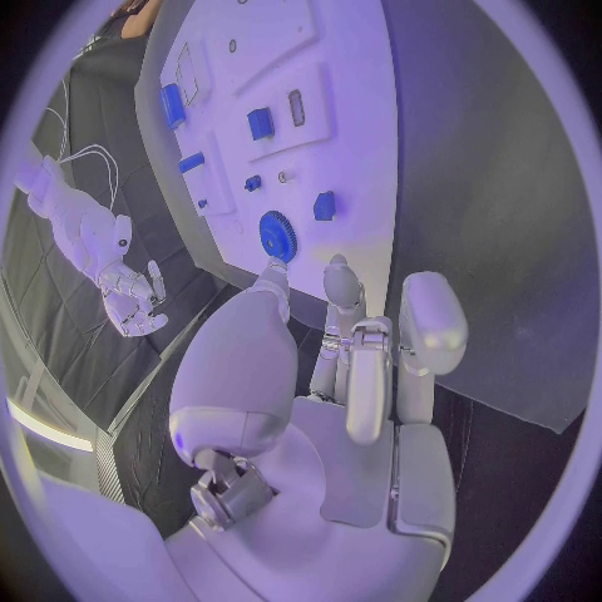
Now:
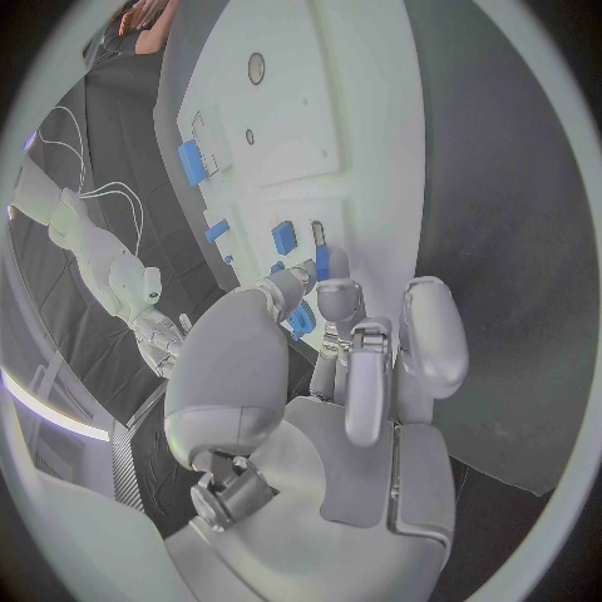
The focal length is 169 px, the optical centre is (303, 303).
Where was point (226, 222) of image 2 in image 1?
[201, 154]
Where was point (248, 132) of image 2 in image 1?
[232, 42]
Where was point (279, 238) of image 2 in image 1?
[254, 120]
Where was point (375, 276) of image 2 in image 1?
[357, 133]
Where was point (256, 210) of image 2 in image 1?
[233, 122]
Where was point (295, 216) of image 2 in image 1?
[272, 99]
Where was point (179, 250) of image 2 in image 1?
[156, 236]
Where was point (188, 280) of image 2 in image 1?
[165, 269]
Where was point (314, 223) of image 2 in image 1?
[291, 95]
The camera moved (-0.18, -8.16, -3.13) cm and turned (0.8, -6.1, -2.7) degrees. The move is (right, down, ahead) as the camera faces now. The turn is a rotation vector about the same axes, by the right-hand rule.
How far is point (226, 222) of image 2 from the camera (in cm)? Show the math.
Match in image 1: (201, 154)
Lens distortion: too large to triangulate
Depth: about 23.8 cm
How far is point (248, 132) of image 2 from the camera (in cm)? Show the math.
Match in image 1: (232, 42)
Lens distortion: too large to triangulate
Depth: about 11.8 cm
